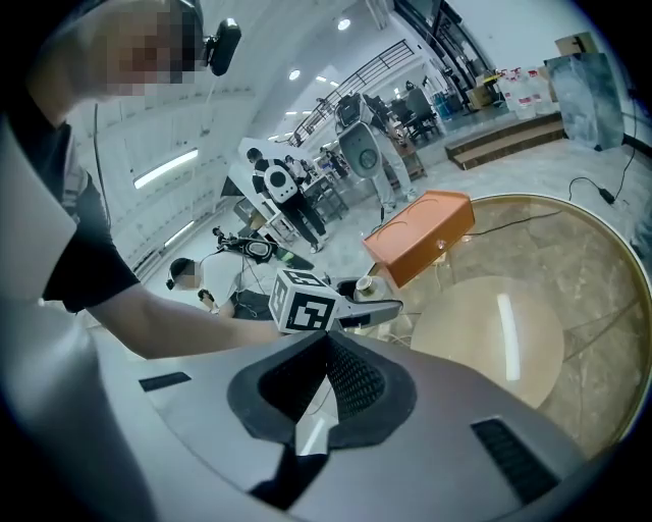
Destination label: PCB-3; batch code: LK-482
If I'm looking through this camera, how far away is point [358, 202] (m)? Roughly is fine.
2.8 metres
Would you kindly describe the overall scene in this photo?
This is a wide, fisheye view of a bright indoor workspace with a pale floor and ceiling lights. Several people are around the room, including one close by on the left whose face is blurred out. A round table with an orange box on it is on the right, and dark gripper jaws are in the foreground.
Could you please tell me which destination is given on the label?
The destination on the label is PCB-3.
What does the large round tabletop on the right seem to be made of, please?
Clear glass
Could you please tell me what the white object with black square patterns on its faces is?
A cube with printed markers
